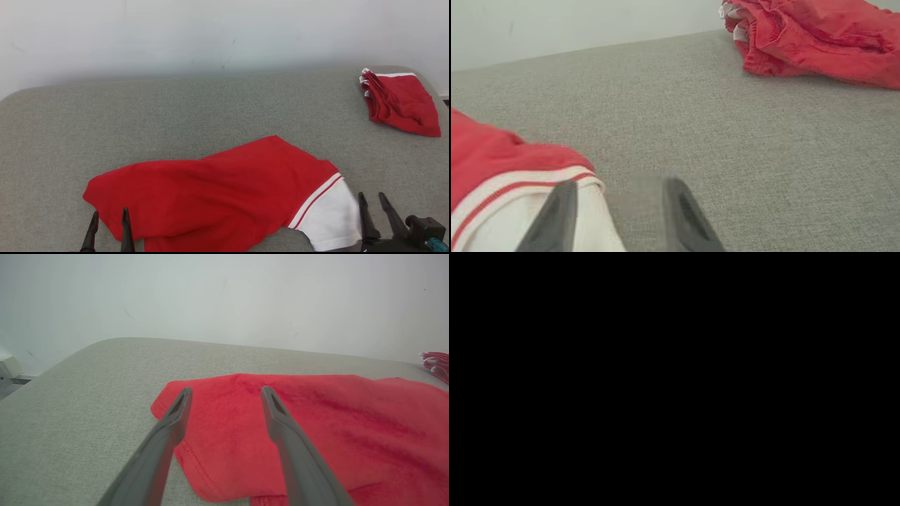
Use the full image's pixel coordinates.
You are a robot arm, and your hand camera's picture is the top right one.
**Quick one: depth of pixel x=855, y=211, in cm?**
20.1 centimetres from the camera.

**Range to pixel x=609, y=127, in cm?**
The depth is 26.8 centimetres.

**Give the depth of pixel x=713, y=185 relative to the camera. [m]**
I'd estimate 0.217 metres.

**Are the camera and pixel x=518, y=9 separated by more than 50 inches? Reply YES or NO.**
NO

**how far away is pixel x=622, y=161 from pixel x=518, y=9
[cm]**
approx 43.2 centimetres

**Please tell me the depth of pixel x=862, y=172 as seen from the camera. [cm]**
Around 22.6 centimetres.

